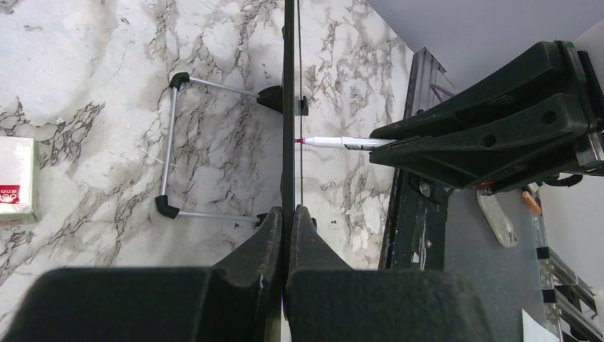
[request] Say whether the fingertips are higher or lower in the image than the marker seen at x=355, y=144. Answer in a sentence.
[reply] The fingertips are lower in the image.
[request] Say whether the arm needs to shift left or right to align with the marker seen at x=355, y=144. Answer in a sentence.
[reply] In this image, the marker seen at x=355, y=144 sits on the gripper's right.
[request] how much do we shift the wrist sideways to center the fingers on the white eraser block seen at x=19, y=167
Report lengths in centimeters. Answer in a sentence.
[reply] The lateral shift required before the jaws line up with the white eraser block seen at x=19, y=167 is 18.4 centimeters left.
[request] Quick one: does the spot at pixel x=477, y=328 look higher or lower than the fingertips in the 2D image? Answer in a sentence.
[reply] In the 2D image, the spot at pixel x=477, y=328 appears lower than the fingertips.
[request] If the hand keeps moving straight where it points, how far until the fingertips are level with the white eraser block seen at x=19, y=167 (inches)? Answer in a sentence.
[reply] The forward distance from the fingertips along the approach axis to the white eraser block seen at x=19, y=167 is 2.2 inches.
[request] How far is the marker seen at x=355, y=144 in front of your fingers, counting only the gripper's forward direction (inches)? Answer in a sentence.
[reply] The fingertips would draw level with the marker seen at x=355, y=144 after a forward move of 3.4 inches.
